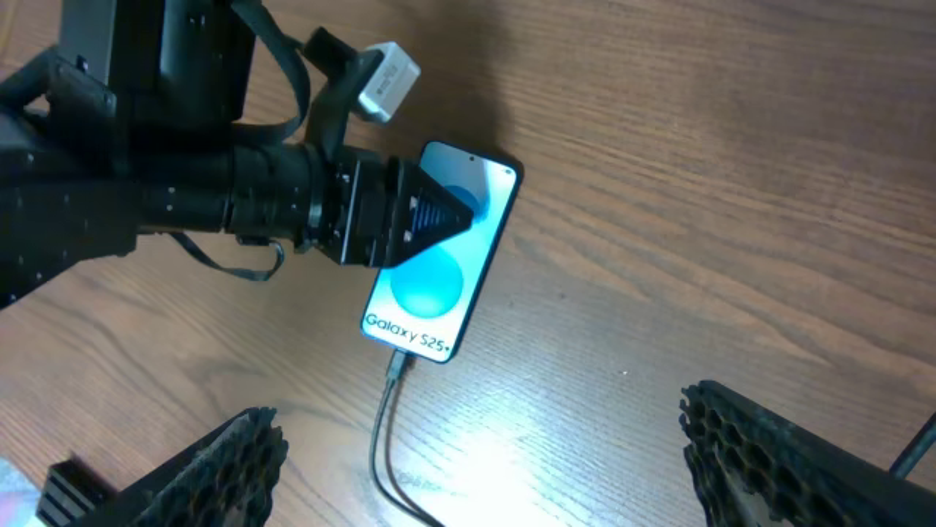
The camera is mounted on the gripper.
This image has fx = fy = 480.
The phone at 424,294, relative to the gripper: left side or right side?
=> left
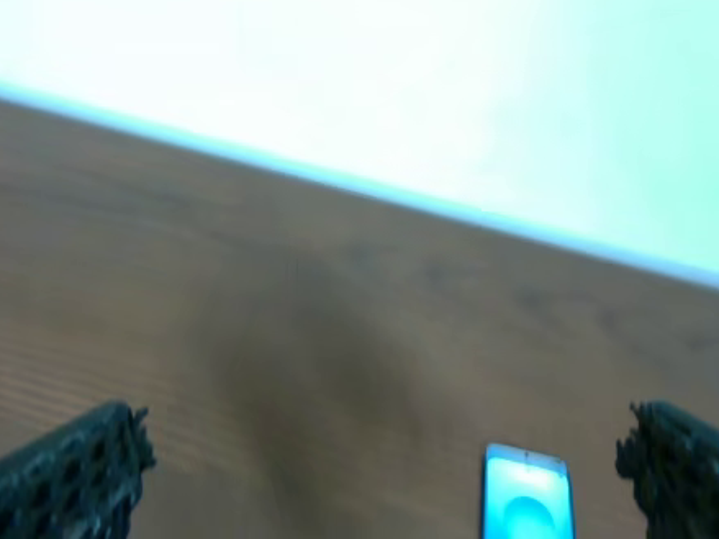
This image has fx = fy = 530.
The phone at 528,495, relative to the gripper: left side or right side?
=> right
